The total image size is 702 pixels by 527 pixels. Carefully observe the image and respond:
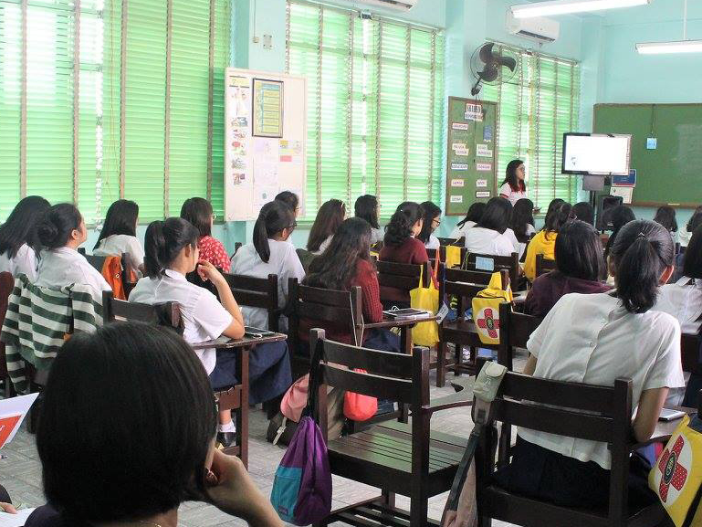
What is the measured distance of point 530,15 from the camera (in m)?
8.59

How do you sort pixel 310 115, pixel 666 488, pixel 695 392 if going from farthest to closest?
pixel 310 115, pixel 695 392, pixel 666 488

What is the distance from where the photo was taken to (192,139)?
24.6ft

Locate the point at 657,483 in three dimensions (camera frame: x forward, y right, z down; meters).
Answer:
(2.44, 0.80, 0.57)

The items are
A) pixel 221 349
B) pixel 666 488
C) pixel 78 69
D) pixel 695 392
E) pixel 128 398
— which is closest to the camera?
pixel 128 398

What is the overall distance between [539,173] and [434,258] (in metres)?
5.31

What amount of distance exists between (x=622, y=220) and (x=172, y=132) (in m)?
3.80

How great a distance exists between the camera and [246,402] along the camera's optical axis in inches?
165

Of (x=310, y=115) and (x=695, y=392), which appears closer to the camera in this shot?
(x=695, y=392)

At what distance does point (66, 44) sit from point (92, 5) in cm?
36

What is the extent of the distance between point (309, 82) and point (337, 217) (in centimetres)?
309

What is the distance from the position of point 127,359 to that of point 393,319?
11.8ft

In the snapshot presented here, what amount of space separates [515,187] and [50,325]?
6895 mm

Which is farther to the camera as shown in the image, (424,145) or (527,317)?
(424,145)

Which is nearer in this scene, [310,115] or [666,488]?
[666,488]

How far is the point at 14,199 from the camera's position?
6.38m

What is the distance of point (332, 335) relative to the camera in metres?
4.48

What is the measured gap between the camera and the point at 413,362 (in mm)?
2740

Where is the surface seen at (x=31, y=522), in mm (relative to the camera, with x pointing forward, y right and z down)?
(1194, -404, 328)

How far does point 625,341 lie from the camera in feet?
8.71

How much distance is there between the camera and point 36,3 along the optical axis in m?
6.38

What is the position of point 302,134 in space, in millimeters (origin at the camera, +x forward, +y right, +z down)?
(8076, -413, -1098)

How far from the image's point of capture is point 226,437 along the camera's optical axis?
13.7 ft
